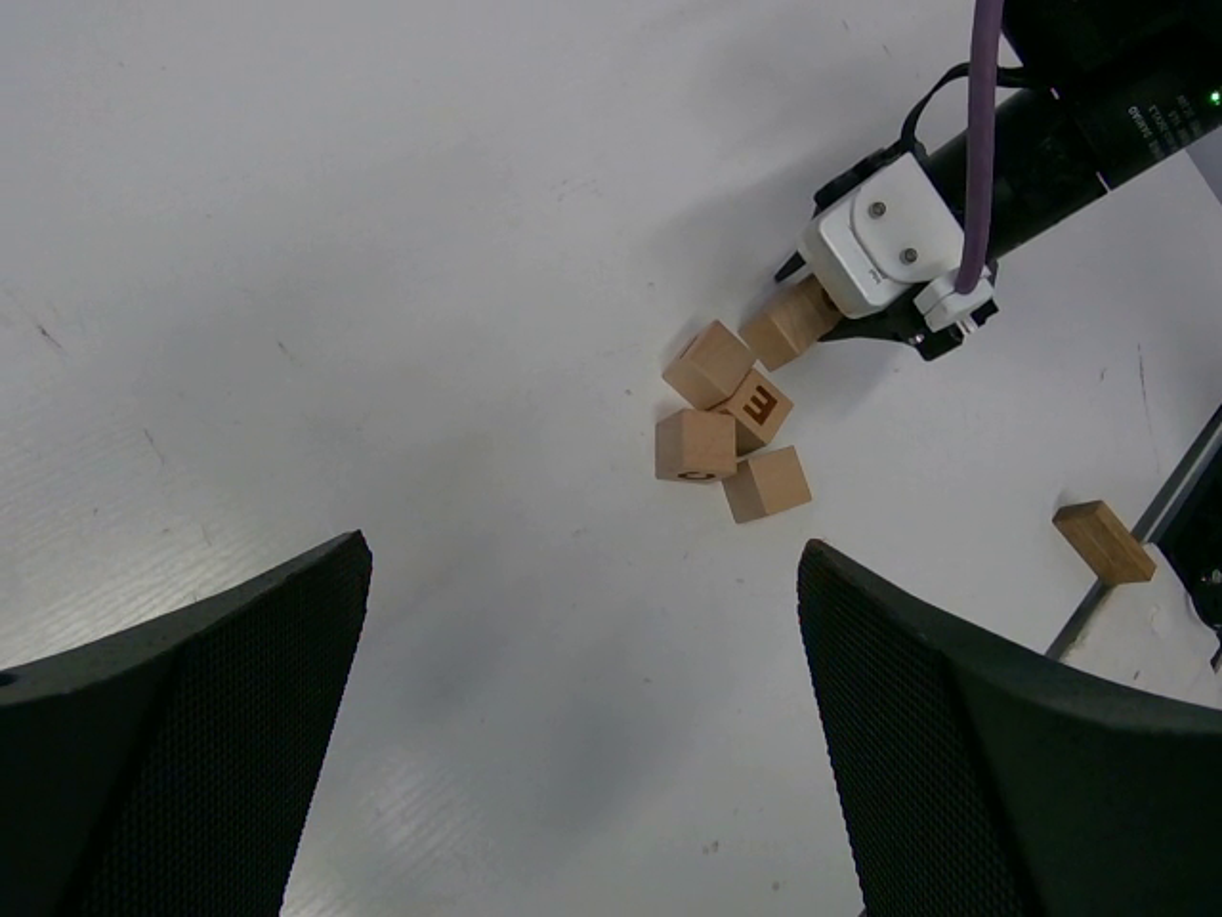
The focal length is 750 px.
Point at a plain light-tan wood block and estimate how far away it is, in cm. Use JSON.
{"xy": [770, 486], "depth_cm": 36.9}
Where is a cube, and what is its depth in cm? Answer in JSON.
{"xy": [757, 409], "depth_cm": 37.6}
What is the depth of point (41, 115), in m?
0.305
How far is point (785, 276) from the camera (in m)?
0.424
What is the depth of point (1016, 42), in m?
0.273
